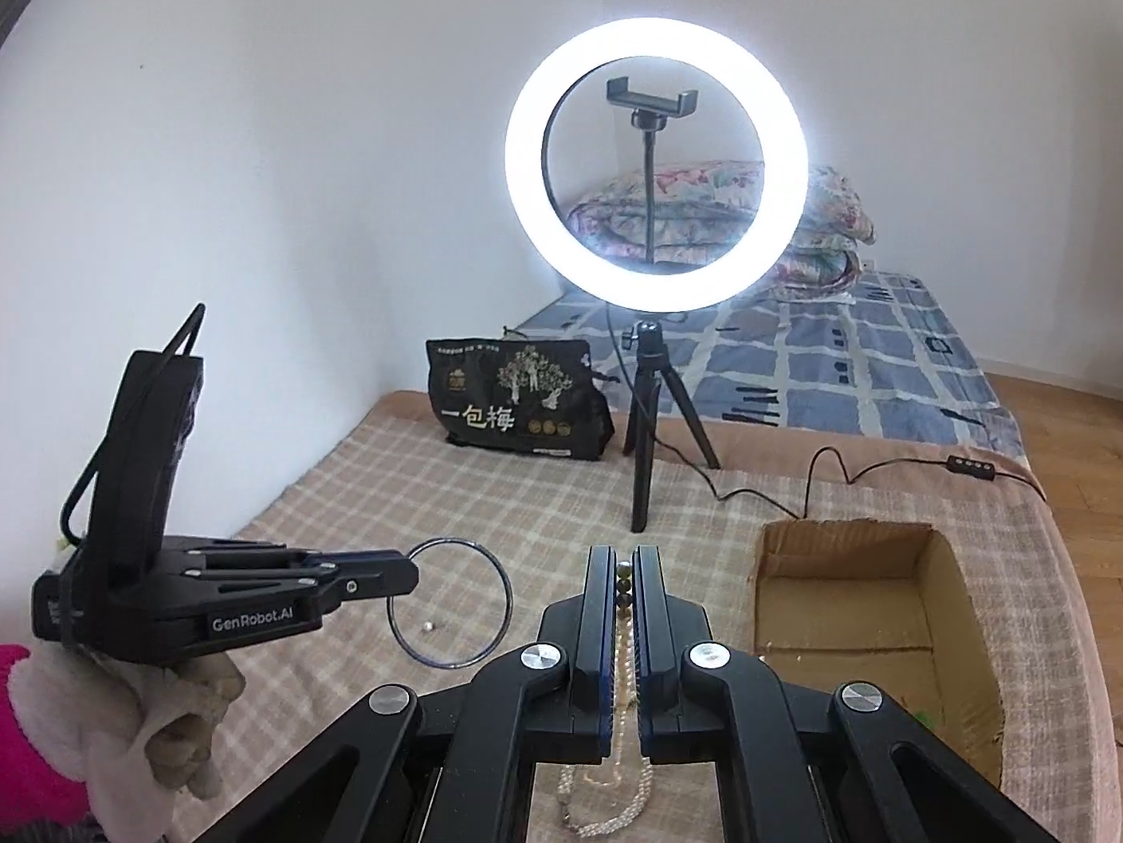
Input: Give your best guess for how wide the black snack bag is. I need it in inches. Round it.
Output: about 6 inches
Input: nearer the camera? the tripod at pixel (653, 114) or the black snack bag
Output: the tripod
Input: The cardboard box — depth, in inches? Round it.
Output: about 15 inches
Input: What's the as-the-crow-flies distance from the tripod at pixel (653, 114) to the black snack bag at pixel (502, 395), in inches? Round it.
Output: about 15 inches
